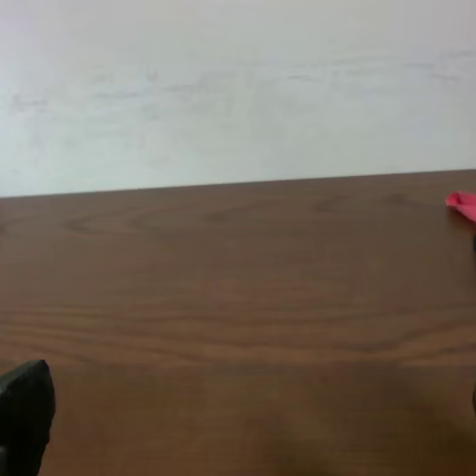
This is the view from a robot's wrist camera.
The left/right gap between the gripper fingers and the cloth located at (471,204) measures 9 in to the right.
Along where the gripper points, the separation between its tips and the cloth located at (471,204) is 15 in.
